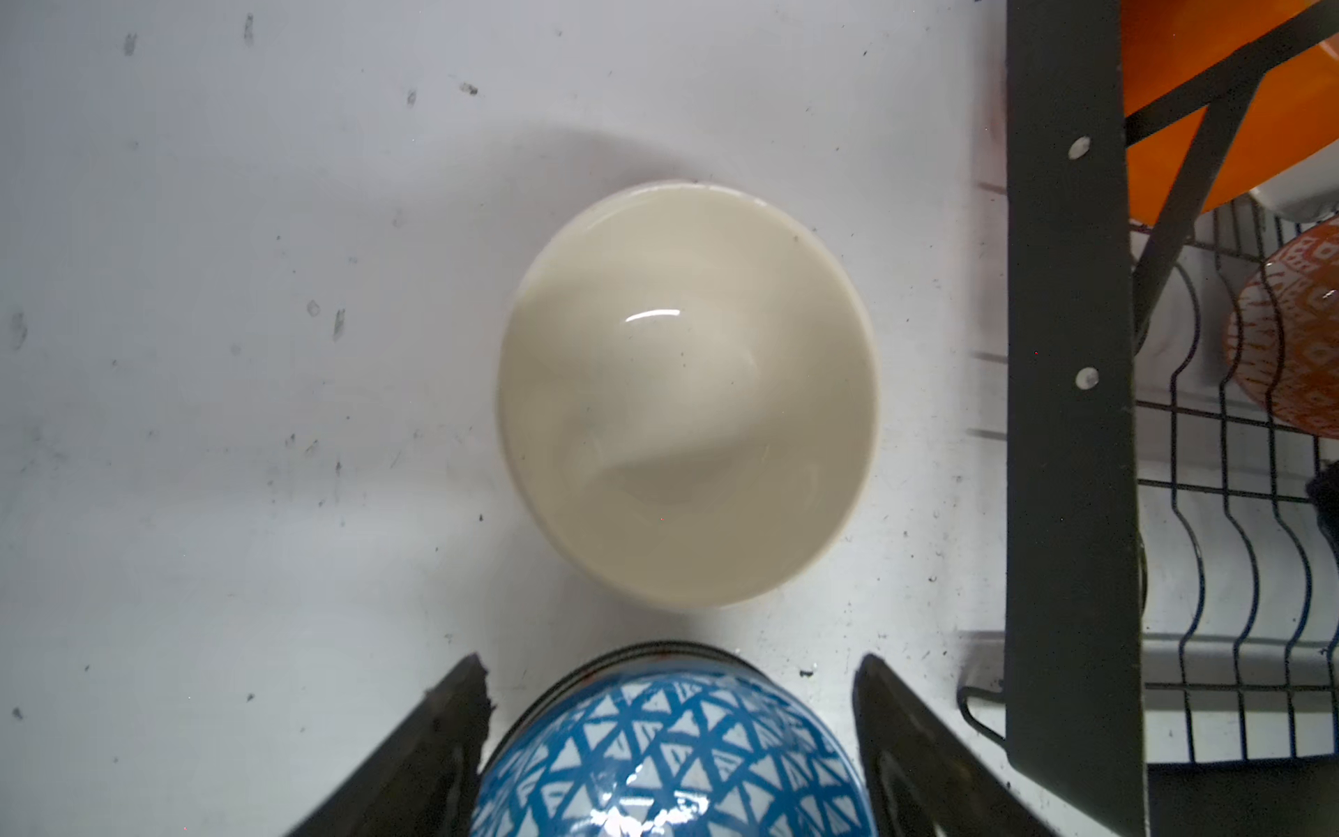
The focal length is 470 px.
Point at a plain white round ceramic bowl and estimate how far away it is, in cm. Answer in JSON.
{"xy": [690, 379], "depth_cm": 19.1}
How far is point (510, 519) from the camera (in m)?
0.190
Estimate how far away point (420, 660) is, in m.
0.177
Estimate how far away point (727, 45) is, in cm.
23.5
